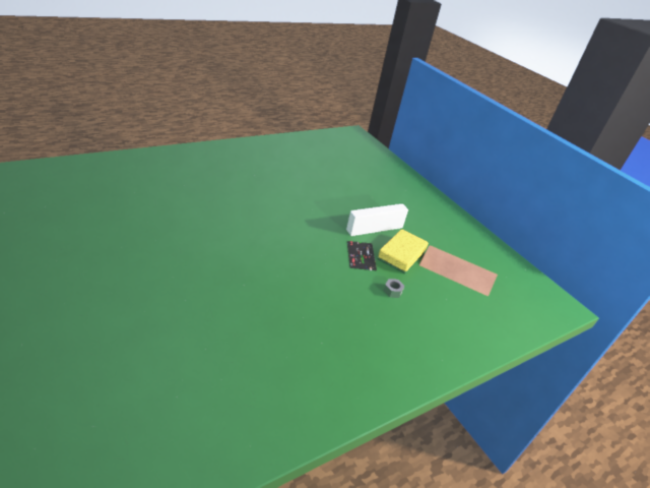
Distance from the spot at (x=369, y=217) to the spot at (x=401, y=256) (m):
0.115m
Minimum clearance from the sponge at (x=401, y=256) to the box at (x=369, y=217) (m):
0.032m
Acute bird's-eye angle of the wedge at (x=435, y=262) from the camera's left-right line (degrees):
28°
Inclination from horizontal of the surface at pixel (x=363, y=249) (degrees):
0°
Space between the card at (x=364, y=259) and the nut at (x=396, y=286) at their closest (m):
0.042m
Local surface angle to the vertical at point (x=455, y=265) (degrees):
61°
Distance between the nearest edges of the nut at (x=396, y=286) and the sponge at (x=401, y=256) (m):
0.043m
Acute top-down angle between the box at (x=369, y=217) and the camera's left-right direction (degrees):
25°
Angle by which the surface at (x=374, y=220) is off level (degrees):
89°
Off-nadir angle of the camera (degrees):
52°
